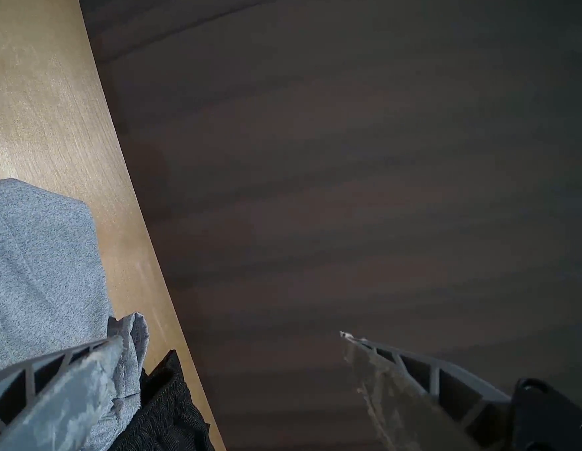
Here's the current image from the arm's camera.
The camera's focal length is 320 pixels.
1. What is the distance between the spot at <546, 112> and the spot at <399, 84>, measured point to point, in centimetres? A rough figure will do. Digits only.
40
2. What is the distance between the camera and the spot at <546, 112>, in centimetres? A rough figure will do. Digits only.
79
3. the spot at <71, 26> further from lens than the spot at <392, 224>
No
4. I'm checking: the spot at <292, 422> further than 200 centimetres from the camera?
No
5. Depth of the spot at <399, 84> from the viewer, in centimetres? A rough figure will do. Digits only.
80
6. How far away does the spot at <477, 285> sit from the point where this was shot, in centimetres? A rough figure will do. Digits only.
91
